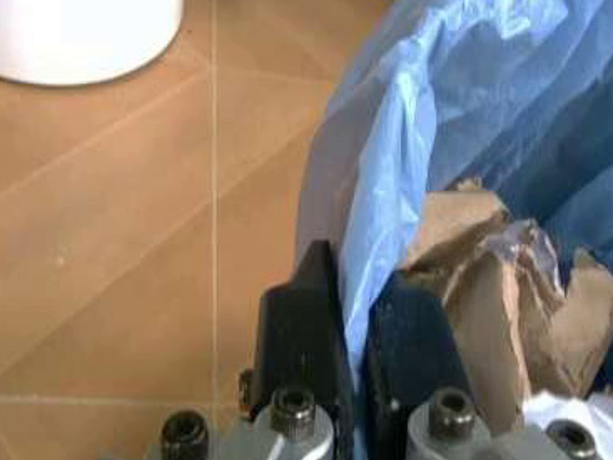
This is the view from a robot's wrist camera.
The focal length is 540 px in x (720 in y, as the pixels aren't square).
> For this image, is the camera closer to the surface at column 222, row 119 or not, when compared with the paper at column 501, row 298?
Nope.
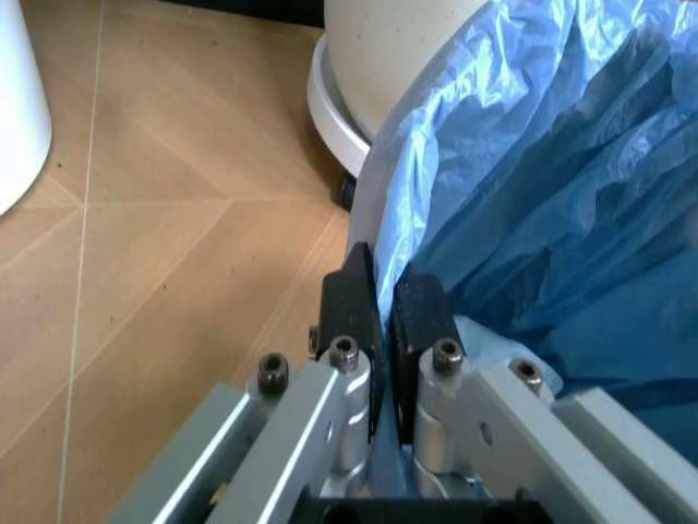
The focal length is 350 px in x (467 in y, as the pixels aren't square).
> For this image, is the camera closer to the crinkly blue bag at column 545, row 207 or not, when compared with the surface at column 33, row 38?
Yep.
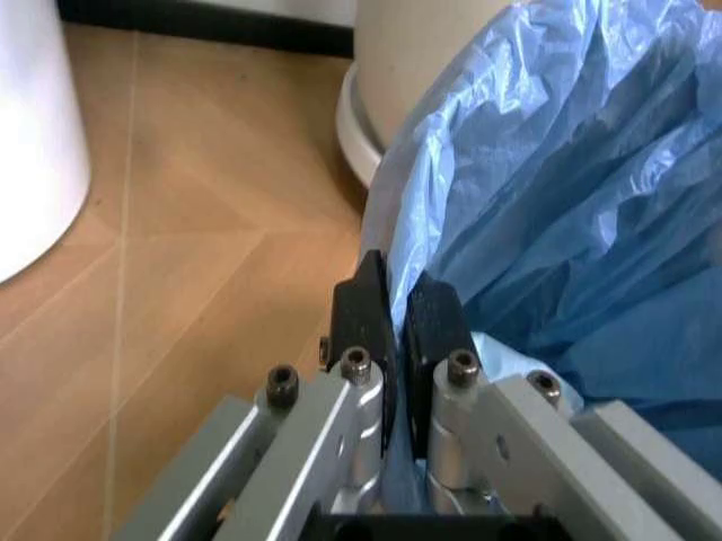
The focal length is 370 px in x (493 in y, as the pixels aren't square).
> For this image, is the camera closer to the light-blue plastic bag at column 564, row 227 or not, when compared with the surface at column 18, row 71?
Yep.
